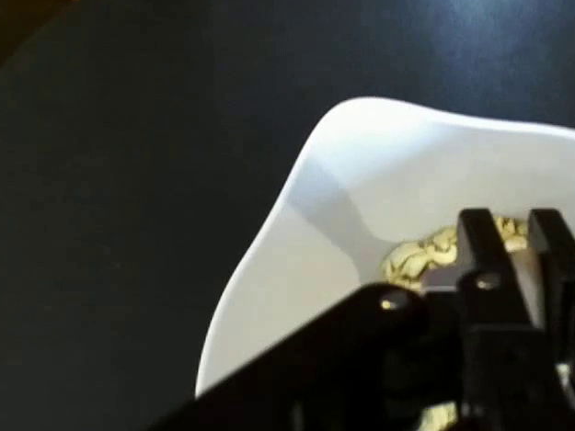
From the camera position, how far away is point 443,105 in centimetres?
43.7

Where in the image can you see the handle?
[530, 283]

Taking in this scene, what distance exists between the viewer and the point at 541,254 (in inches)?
5.94

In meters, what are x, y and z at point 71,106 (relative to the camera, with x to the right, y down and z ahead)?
(-0.159, -0.083, 0.536)

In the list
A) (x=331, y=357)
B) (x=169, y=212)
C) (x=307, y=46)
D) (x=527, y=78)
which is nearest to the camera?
(x=331, y=357)

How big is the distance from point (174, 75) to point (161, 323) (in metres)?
0.182

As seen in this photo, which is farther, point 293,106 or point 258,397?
point 293,106

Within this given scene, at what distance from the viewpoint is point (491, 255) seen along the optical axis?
0.137 meters

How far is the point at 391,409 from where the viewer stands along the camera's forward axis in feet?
0.403

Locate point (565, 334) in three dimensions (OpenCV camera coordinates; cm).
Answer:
(5.7, 2.5, 13.4)

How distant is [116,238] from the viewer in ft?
1.739

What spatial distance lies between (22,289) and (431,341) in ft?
1.630

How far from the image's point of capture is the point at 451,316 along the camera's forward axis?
4.83 inches

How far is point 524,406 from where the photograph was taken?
0.278 ft

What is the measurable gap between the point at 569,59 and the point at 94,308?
1.273ft

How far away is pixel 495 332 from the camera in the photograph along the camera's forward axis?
10.2cm

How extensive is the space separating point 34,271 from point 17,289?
0.021 m

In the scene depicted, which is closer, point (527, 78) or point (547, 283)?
point (547, 283)
